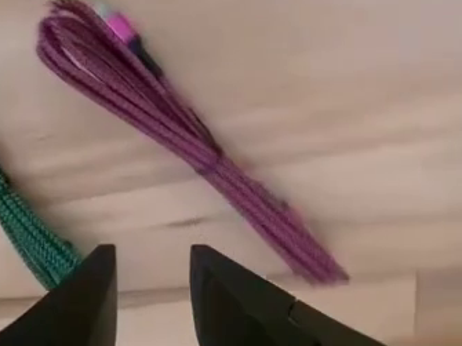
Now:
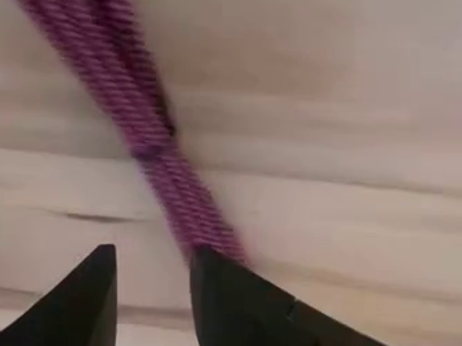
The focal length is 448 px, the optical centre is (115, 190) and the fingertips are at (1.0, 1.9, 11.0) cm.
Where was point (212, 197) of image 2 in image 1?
[266, 187]
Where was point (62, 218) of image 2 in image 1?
[165, 229]
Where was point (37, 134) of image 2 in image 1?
[135, 177]
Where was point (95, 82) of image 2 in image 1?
[162, 135]
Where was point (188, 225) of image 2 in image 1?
[251, 212]
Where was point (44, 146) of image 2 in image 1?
[142, 184]
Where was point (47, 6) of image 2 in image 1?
[110, 96]
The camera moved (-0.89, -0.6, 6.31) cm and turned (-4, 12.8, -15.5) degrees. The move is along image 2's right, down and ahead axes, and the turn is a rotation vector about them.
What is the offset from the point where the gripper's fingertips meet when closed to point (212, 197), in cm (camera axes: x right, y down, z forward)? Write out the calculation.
Match in image 1: (266, 187)
Lens distortion: small
With the camera's turn undone = (266, 187) rotated by (4, -12.8, 15.5) degrees = (162, 182)
Parallax in x = 162 − 212 = -50 px
Pixels from centre = 162 − 115 = 47 px
Depth = (focal length × move right − pixels from centre × move ahead) ÷ parallax = (448 × (-0.89) − 47 × 6.31) ÷ (-50) = (-398.72 − 296.57) ÷ (-50) = -695.29 ÷ (-50) = 13.9 cm
Right of the camera = (x − centre x) × depth ÷ focal length = (212 − 115) × 13.9 ÷ 448 = 3.0 cm
Down from the camera = (y − centre y) × depth ÷ focal length = (197 − 190) × 13.9 ÷ 448 = 0.2 cm
Offset = (right, down, depth) − fingertips = (3.0, 0.2, 13.9) − (1.0, 1.9, 11.0) = (2.0, -1.7, 2.9) cm
Would closing now pinch that exact spot? no
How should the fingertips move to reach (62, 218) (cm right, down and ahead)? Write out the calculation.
Match in image 1: (165, 229)
Lens distortion: small
With the camera's turn undone = (165, 229) rotated by (4, -12.8, 15.5) degrees = (58, 196)
Parallax in y = 196 − 218 = -22 px
Pixels from centre = 196 − 190 = 6 px
Depth = (focal length × move down − pixels from centre × move ahead) ÷ parallax = (448 × (-0.6) − 6 × 6.31) ÷ (-22) = (-268.8 − 37.86) ÷ (-22) = -306.66 ÷ (-22) = 13.9 cm
Right of the camera = (x − centre x) × depth ÷ focal length = (62 − 115) × 13.9 ÷ 448 = -1.6 cm
Down from the camera = (y − centre y) × depth ÷ focal length = (218 − 190) × 13.9 ÷ 448 = 0.9 cm
Offset = (right, down, depth) − fingertips = (-1.6, 0.9, 13.9) − (1.0, 1.9, 11.0) = (-2.6, -1.0, 2.9) cm
Would closing now pinch that exact spot? no
